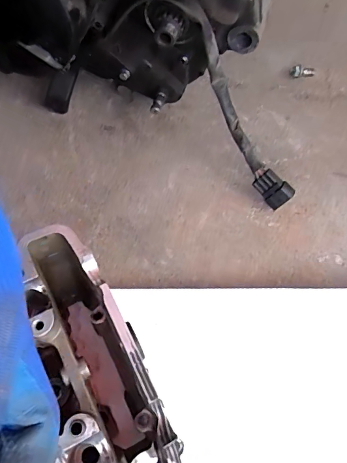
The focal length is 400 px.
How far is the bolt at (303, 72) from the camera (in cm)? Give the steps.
Edge pixels: (288, 72), (314, 70)
Real span ≈ 3.2 cm
Span in the image = sqrt((314 - 288)^2 + (72 - 70)^2) = 26 px
Depth = focal length * real span / span in the image = 400 * 3.2 / 26 = 49.2 cm
